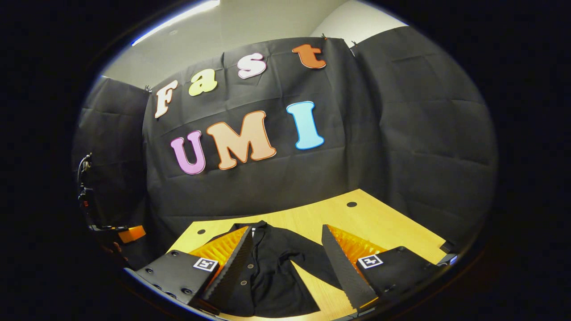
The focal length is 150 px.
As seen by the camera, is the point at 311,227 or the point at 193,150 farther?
the point at 193,150

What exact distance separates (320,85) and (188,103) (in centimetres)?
88.5

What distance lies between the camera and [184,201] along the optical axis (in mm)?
891

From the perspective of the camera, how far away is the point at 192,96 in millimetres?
745

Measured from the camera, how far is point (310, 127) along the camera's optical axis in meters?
0.780

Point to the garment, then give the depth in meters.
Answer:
(272, 272), 0.358 meters

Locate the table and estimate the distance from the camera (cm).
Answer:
(379, 223), 46.1 cm

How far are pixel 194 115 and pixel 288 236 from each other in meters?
0.965

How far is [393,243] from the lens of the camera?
332mm

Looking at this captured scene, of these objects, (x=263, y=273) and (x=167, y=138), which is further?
(x=167, y=138)

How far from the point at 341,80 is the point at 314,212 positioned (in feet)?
2.979

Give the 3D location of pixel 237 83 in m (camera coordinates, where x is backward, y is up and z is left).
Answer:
(-0.739, 0.660, 0.283)

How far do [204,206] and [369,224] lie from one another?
976 millimetres

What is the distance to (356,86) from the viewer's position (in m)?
0.698

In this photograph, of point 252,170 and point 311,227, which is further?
point 252,170

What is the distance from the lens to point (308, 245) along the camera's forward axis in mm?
470

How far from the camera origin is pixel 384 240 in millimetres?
364

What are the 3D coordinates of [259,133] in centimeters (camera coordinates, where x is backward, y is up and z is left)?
(-79.5, 26.2, 12.2)

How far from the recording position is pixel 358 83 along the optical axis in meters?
0.691
